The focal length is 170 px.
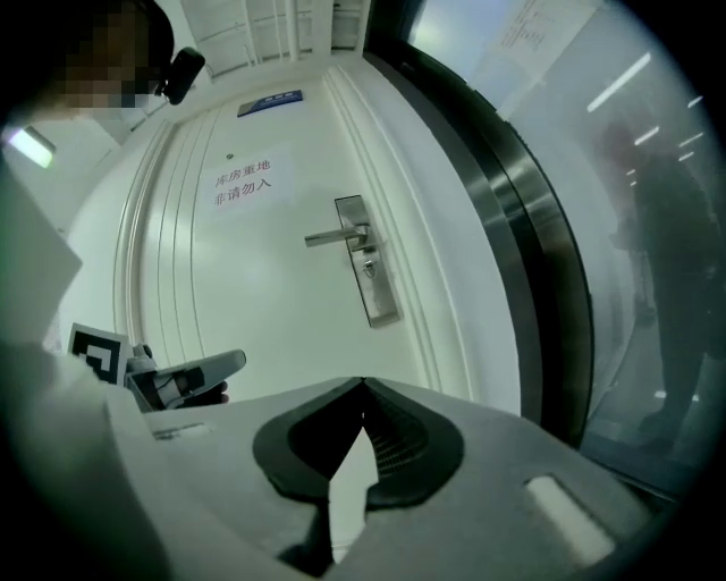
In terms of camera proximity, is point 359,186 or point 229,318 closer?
point 229,318

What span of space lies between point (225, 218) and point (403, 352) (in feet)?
1.869

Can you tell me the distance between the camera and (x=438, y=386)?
0.344m

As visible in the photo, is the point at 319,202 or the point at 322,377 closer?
the point at 322,377

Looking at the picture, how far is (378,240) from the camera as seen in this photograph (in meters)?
0.393

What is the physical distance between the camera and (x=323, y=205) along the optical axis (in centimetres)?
39.9

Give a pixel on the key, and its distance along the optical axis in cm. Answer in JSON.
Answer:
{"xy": [365, 270], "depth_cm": 38.2}

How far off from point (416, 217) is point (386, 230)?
7.7 centimetres

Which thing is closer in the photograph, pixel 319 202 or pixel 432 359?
pixel 432 359

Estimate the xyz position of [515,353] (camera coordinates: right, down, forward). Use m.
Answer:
(0.422, 0.174, 0.368)

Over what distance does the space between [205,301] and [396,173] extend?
0.574 metres

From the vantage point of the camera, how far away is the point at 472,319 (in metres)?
0.366

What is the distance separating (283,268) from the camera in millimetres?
368

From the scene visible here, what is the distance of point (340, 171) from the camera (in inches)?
16.39

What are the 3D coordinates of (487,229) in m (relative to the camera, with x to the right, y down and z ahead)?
(0.334, -0.165, 0.390)

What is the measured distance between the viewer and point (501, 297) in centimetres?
38.5

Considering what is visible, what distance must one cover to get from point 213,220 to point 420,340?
61.5 centimetres

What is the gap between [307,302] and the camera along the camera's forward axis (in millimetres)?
366
